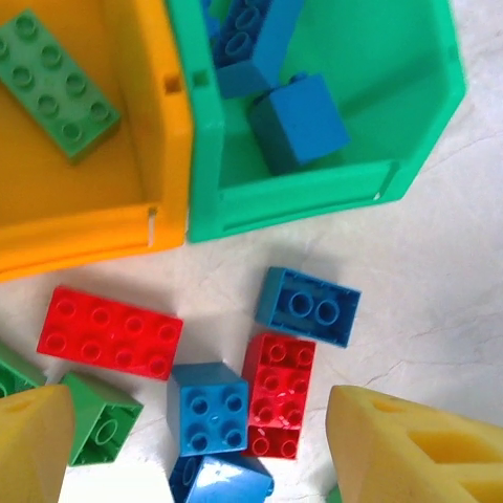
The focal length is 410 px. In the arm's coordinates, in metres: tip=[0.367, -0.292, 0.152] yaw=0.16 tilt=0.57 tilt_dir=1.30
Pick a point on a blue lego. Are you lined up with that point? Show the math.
Blue lego: pixel (300, 304)
Where the gripper would land: (140, 339)
Error right in the picture ≈ 0.085 m
Error up in the picture ≈ 0.015 m
Picture right, in the arm's axes = (cos(yaw), sin(yaw)) = (cos(0.16), sin(0.16)) = (0.987, 0.159)
Picture up, in the arm's axes = (-sin(yaw), cos(yaw)) = (-0.159, 0.987)
Move = error right × picture right + error up × picture up = 0.085 × (0.987, 0.159) + 0.015 × (-0.159, 0.987) = (0.082, 0.028) m
Goal = tip + move = (0.367, -0.292) + (0.082, 0.028) = (0.449, -0.264) m
Distance to move = √(0.082² + 0.028²) = 0.087 m
Lined up (within 0.02 m)? 0.087 ≥ 0.02, so no
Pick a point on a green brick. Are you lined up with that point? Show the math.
Green brick: pixel (22, 52)
Where the gripper would land: (140, 339)
Error right in the picture ≈ -0.054 m
Error up in the picture ≈ 0.130 m
Picture right, in the arm's axes = (cos(yaw), sin(yaw)) = (cos(0.16), sin(0.16)) = (0.987, 0.159)
Picture up, in the arm's axes = (-sin(yaw), cos(yaw)) = (-0.159, 0.987)
Move = error right × picture right + error up × picture up = -0.054 × (0.987, 0.159) + 0.130 × (-0.159, 0.987) = (-0.074, 0.120) m
Goal = tip + move = (0.367, -0.292) + (-0.074, 0.120) = (0.293, -0.172) m
Distance to move = √((-0.074)² + 0.120²) = 0.141 m
Lined up (within 0.02 m)? 0.141 ≥ 0.02, so no
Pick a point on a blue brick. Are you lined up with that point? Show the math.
Blue brick: pixel (298, 125)
Where the gripper would land: (140, 339)
Error right in the picture ≈ 0.073 m
Error up in the picture ≈ 0.104 m
Picture right, in the arm's axes = (cos(yaw), sin(yaw)) = (cos(0.16), sin(0.16)) = (0.987, 0.159)
Picture up, in the arm's axes = (-sin(yaw), cos(yaw)) = (-0.159, 0.987)
Move = error right × picture right + error up × picture up = 0.073 × (0.987, 0.159) + 0.104 × (-0.159, 0.987) = (0.056, 0.114) m
Goal = tip + move = (0.367, -0.292) + (0.056, 0.114) = (0.423, -0.178) m
Distance to move = √(0.056² + 0.114²) = 0.127 m
Lined up (within 0.02 m)? 0.127 ≥ 0.02, so no
